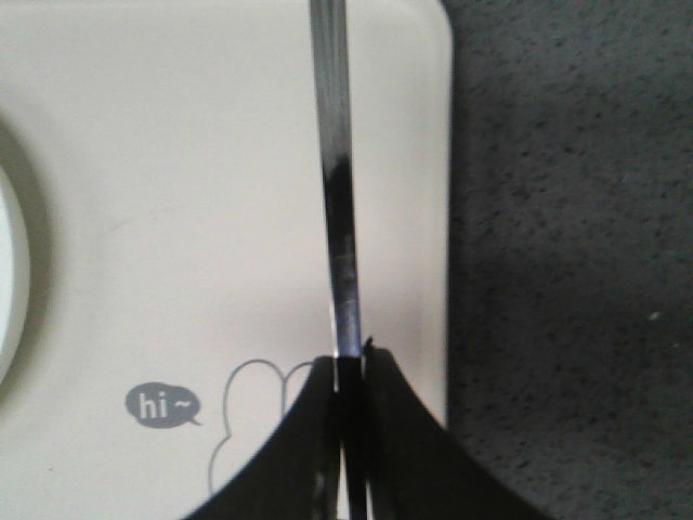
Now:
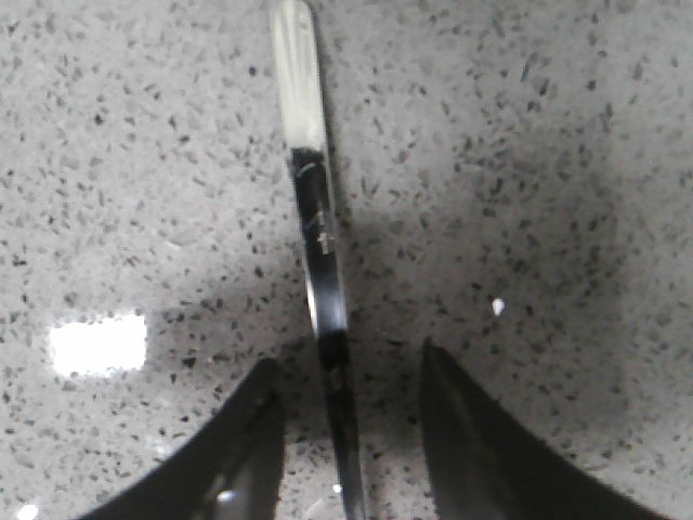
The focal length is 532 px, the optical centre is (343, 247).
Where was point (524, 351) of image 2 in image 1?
out of view
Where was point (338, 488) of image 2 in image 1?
out of view
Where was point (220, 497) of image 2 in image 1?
on the gripper
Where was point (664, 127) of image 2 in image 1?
out of view
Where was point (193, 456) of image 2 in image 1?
on the gripper
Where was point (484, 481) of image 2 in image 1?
on the gripper
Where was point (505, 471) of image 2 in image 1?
on the gripper
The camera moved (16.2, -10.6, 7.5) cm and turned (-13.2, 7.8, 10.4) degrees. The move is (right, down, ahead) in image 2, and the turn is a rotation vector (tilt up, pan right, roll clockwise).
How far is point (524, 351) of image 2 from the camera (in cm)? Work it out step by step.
Match in image 1: out of view, so can't triangulate
Depth ≈ 12.4 cm
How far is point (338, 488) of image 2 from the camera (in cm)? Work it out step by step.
Match in image 1: out of view, so can't triangulate
Depth ≈ 13.0 cm
